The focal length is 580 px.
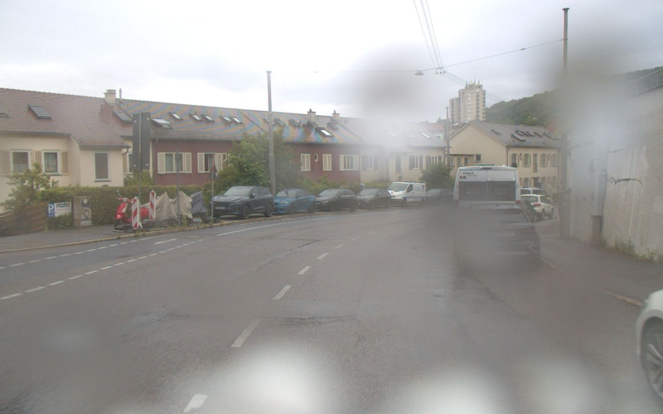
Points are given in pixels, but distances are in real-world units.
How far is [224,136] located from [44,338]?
40.3 m

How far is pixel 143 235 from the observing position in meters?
20.8

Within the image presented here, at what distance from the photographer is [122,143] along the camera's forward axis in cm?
3795

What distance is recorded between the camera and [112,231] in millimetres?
21491

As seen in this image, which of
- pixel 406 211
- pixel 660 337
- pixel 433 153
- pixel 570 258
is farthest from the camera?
pixel 433 153

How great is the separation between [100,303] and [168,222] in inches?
627

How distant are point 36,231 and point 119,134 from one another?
62.1 ft

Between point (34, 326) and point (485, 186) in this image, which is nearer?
point (34, 326)

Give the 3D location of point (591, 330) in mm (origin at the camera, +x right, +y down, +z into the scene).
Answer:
(3116, 1412, 7026)

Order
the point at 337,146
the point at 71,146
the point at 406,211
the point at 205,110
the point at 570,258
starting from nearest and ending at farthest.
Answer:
the point at 570,258 < the point at 71,146 < the point at 406,211 < the point at 205,110 < the point at 337,146

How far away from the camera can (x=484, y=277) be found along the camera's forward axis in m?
12.3

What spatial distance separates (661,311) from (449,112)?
57.2 meters

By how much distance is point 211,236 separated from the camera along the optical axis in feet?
67.9

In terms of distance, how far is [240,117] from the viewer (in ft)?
167

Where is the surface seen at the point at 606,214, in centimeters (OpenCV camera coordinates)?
(819, 22, 1739)

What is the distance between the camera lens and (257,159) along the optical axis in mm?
41263

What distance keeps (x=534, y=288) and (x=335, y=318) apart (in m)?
4.46

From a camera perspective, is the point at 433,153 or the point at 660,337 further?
the point at 433,153

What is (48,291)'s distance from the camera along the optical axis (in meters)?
9.41

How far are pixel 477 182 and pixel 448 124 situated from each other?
143ft

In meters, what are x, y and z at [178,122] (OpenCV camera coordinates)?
(-11.69, -6.20, 44.79)

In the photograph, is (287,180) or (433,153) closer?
(287,180)

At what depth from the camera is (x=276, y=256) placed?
15.5 meters
